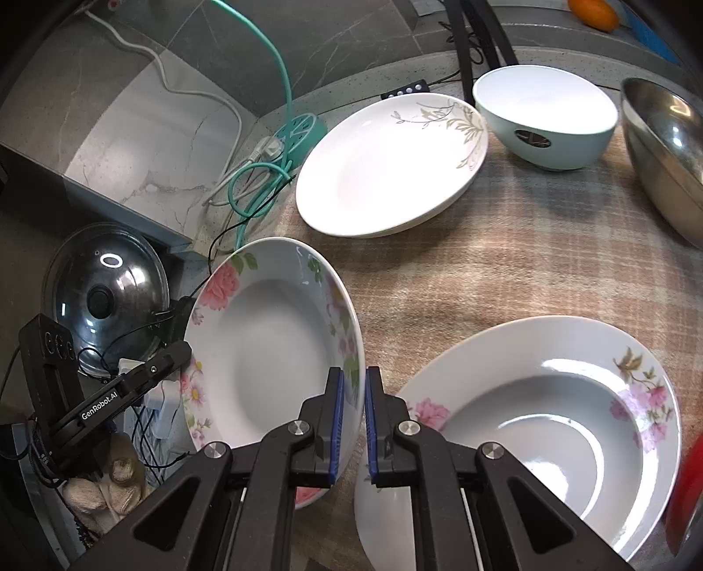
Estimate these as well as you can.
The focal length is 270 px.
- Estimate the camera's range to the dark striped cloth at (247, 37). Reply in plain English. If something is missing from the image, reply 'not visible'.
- not visible
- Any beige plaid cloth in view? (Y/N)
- Y
